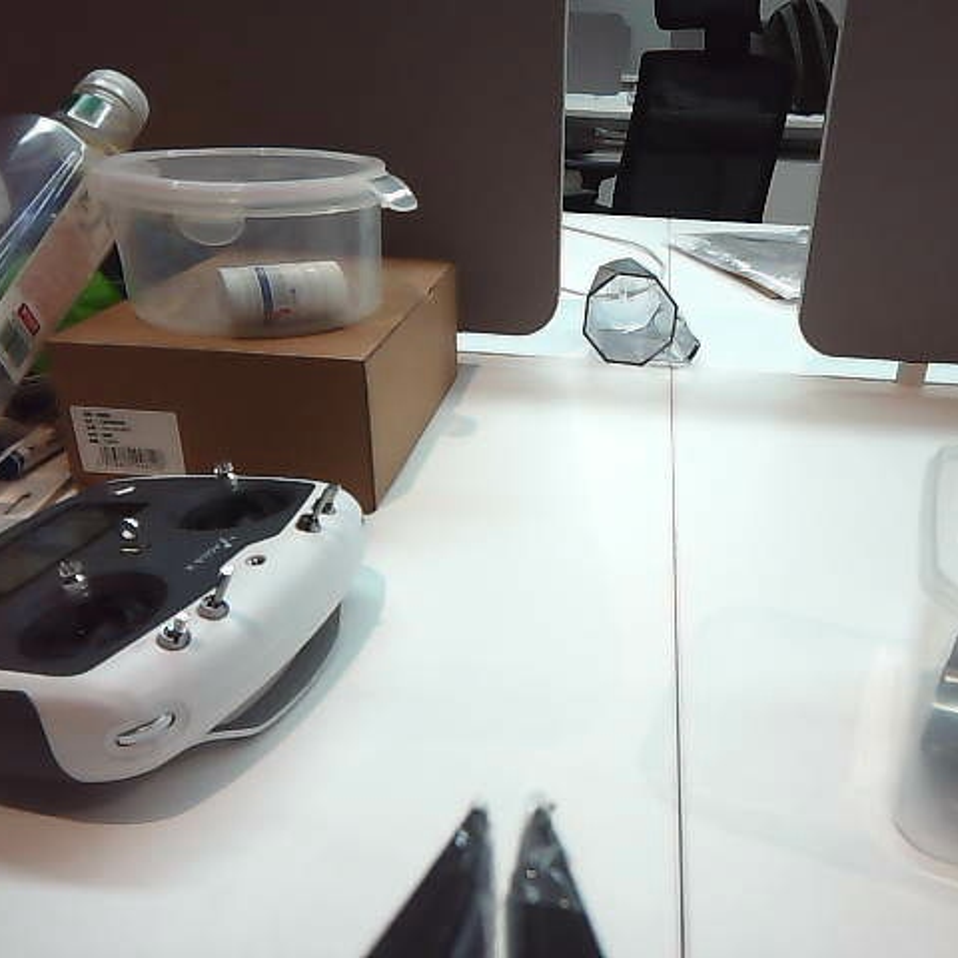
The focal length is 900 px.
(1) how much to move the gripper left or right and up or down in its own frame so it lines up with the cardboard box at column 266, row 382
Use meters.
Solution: 0.167 m left, 0.104 m down.
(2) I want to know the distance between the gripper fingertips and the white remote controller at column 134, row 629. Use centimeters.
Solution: 25.4 cm.
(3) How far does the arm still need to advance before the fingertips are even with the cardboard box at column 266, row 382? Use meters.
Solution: 0.371 m.
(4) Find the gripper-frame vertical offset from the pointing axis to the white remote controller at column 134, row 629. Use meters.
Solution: 0.111 m down.
